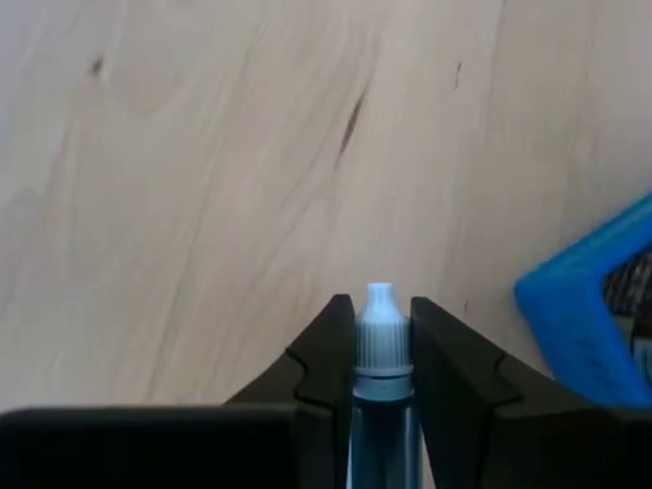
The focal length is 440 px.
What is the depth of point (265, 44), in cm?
16.1
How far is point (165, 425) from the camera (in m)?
0.033
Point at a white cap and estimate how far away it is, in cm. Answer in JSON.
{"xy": [382, 368], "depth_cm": 9.2}
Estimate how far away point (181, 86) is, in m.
0.153
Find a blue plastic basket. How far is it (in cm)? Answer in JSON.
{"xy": [557, 292], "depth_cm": 13.8}
